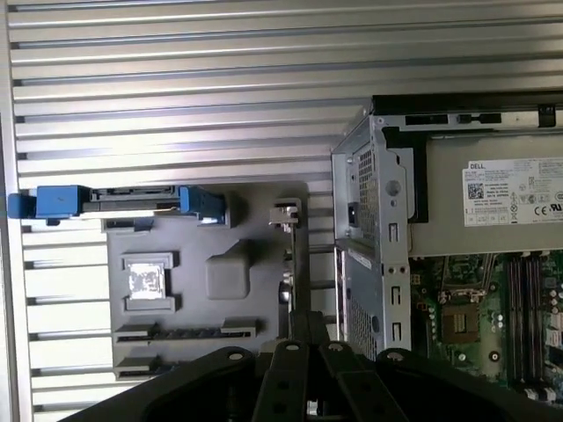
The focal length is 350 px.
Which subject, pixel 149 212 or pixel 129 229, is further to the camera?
pixel 129 229

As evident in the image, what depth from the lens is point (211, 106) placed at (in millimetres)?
378

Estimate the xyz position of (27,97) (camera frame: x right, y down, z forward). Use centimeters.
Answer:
(-27.9, -12.9, 37.8)

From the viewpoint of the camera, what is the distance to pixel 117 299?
37.1cm

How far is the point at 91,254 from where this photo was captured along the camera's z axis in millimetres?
378

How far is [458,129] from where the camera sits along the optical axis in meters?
0.214

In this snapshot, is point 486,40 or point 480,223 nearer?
point 480,223

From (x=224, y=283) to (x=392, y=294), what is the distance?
10.9cm

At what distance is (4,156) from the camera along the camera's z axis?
14.84 inches

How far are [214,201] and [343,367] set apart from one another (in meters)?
0.217

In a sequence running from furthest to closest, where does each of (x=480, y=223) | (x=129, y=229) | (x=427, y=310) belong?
1. (x=427, y=310)
2. (x=129, y=229)
3. (x=480, y=223)

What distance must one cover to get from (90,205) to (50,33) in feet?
0.906

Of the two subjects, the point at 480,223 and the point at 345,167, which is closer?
the point at 480,223

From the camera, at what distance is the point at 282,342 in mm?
118

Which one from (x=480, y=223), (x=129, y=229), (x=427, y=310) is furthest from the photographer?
(x=427, y=310)

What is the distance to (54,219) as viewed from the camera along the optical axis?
0.757 ft

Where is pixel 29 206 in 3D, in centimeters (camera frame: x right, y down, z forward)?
(-16.2, -0.5, 22.1)

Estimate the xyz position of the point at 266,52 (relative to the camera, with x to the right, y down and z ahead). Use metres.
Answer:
(-0.016, -0.177, 0.377)

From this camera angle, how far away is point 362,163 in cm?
30.1

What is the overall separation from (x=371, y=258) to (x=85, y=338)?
0.331m

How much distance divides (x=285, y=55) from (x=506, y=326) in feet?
1.237

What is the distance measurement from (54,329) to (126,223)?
0.159 meters

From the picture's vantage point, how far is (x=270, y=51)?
37.7 centimetres
